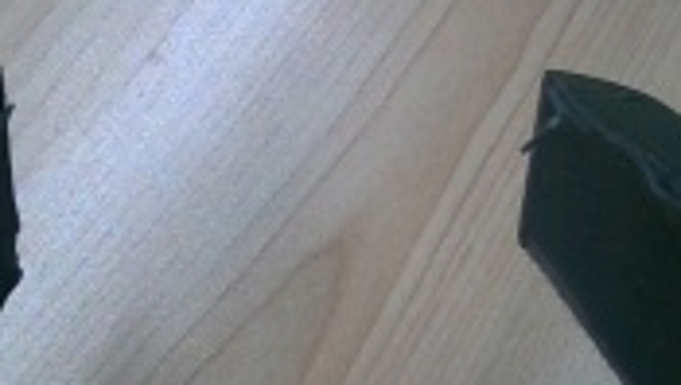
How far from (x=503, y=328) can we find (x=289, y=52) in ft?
0.231

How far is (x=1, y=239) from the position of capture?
0.097m

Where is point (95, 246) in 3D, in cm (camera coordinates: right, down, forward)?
(-4.7, 1.1, 15.9)

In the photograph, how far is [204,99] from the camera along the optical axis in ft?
0.568

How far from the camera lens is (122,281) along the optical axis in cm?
15.8

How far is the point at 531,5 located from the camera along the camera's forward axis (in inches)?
7.66

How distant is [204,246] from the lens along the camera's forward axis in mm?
163

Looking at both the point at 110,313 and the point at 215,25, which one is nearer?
the point at 110,313

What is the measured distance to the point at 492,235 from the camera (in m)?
0.175

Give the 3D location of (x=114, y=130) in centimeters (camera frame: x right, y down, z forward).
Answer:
(-4.6, -1.3, 16.7)

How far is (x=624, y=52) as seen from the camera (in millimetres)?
195

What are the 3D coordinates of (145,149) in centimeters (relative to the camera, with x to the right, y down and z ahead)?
(-3.9, -0.9, 16.7)

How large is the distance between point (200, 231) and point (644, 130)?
3.64 inches

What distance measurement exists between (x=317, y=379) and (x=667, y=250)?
87mm

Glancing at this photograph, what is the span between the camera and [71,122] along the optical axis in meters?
0.166

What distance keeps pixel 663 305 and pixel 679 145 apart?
0.017m

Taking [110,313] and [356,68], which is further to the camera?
[356,68]

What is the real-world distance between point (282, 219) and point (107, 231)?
1.35 inches

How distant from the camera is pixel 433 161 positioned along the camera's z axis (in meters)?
0.178

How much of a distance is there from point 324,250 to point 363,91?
36 millimetres
